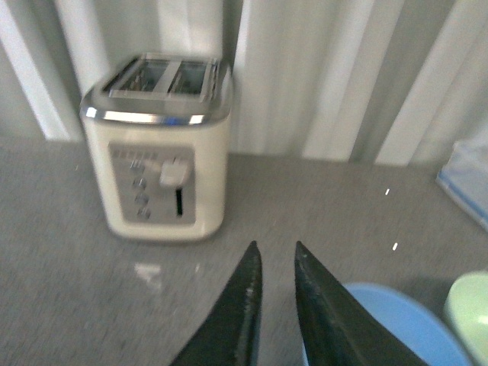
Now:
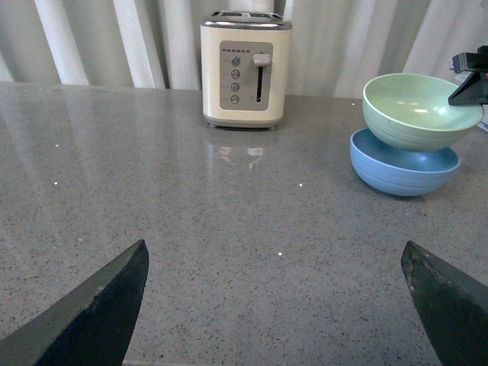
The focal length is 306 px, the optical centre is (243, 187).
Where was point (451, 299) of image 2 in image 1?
on the gripper
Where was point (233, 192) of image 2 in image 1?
out of view
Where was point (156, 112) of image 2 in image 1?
[52, 199]
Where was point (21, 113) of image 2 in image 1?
out of view
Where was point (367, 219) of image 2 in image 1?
out of view
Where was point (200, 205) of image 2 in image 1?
out of view
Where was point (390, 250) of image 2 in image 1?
out of view
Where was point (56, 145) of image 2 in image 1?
out of view
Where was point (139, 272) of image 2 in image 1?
on the gripper
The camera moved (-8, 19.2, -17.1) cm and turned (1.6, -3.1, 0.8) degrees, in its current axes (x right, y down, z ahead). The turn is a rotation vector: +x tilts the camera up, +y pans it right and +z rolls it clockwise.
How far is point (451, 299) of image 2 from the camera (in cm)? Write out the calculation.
Match in image 1: it moves with the camera, so can't triangulate
Depth by eye ≈ 7.9 cm
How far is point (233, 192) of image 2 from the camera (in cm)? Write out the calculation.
Match in image 1: out of view, so can't triangulate
Depth by eye ≈ 39.5 cm
